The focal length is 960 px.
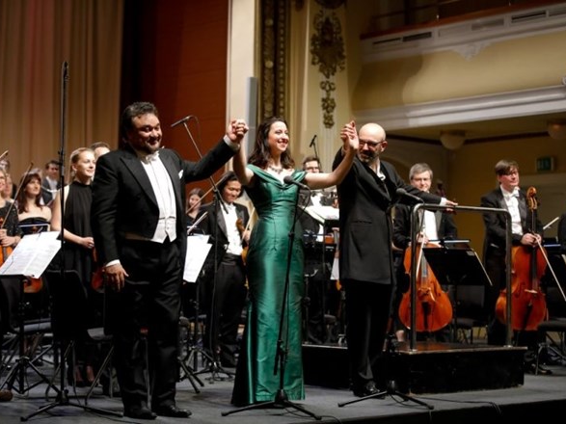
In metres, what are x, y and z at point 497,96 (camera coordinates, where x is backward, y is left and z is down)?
(-10.53, -2.33, -1.26)

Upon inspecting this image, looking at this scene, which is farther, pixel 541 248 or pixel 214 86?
pixel 214 86

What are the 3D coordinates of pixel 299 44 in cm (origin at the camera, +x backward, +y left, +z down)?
(-1121, -19, -194)

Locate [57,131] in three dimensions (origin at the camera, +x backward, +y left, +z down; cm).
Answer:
(-1127, 264, -94)

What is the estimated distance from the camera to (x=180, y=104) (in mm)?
11442

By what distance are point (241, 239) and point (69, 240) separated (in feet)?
6.25

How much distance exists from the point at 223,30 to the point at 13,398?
663 cm

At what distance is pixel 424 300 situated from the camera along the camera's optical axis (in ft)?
21.2

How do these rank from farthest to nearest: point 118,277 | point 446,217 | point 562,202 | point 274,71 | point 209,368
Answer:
1. point 562,202
2. point 274,71
3. point 446,217
4. point 209,368
5. point 118,277

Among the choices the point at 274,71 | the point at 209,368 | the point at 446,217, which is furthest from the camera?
the point at 274,71

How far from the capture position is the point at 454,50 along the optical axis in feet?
36.0

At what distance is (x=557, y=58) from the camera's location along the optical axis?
32.9 feet

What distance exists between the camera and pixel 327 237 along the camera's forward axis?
24.0 feet

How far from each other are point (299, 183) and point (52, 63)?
7.35 m

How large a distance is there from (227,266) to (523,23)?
4998 mm

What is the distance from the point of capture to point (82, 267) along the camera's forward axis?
227 inches

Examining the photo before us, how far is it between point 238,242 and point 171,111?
464cm

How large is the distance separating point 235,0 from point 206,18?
20.7 inches

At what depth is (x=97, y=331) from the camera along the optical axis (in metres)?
5.26

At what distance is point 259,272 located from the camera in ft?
16.0

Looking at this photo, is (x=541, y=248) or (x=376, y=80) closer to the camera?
(x=541, y=248)

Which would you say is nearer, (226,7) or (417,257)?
(417,257)

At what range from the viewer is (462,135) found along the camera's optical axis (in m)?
12.1
